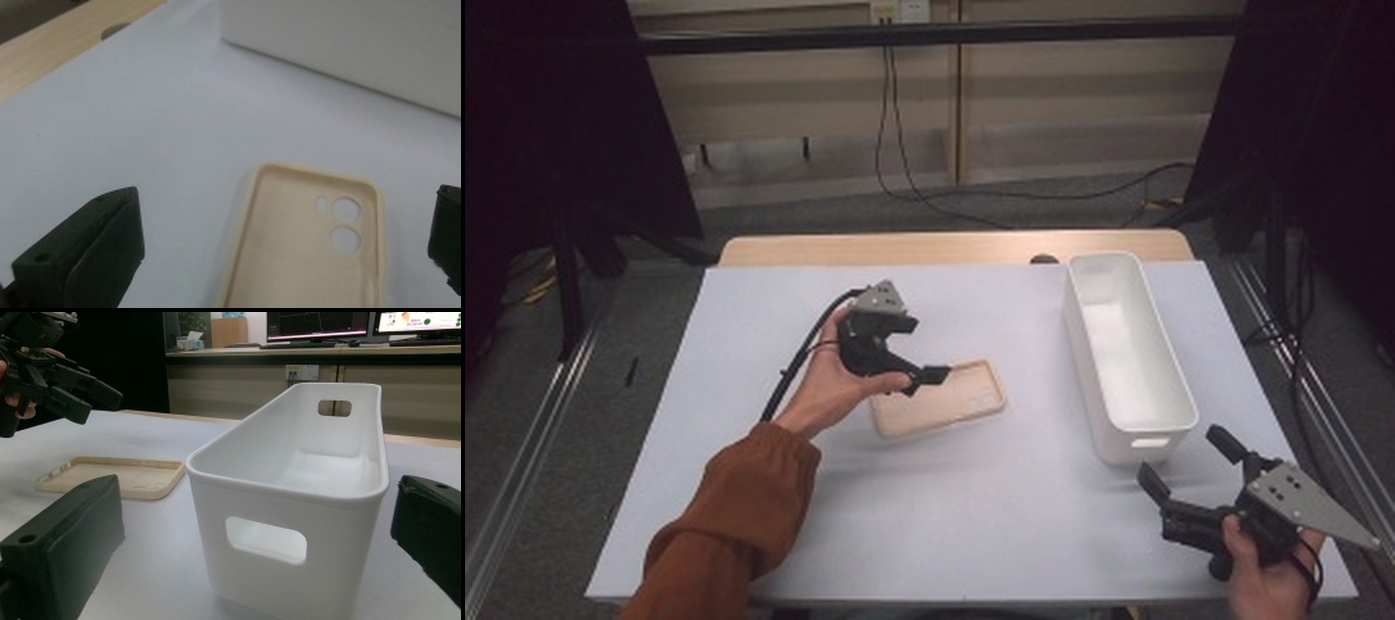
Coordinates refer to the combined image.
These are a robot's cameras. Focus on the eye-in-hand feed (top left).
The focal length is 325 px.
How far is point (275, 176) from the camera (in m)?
0.211
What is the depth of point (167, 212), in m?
0.189
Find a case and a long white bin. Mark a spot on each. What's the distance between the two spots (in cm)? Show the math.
Case: pixel (303, 275), depth ≈ 17.2 cm
Long white bin: pixel (415, 51), depth ≈ 22.9 cm
Gap across the image ≈ 16.8 cm
Depth gap = 22.9 − 17.2 = 5.7 cm
Total distance = √(gap across the image² + depth gap²) = √(16.8² + 5.7²) = 17.7 cm
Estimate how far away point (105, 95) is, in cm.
24.6
